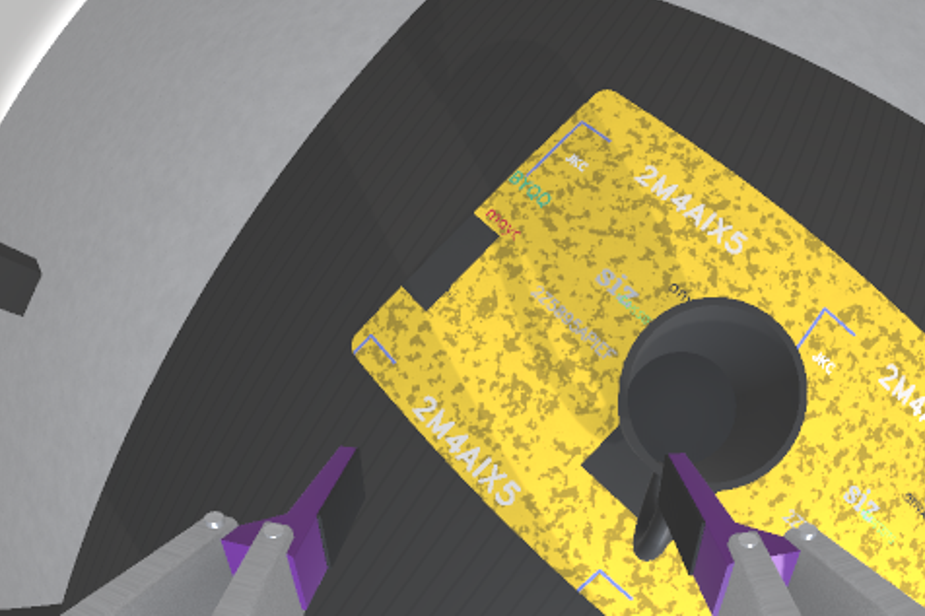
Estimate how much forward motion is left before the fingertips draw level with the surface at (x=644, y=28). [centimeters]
23.5 centimeters
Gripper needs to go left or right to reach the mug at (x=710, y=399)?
Right
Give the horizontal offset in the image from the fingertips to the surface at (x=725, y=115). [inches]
Right: 5.4 inches
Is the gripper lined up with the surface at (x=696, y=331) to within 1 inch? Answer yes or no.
No
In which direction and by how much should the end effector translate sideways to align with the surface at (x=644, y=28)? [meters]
Right: 0.094 meters
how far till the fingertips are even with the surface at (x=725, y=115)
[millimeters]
190 millimeters
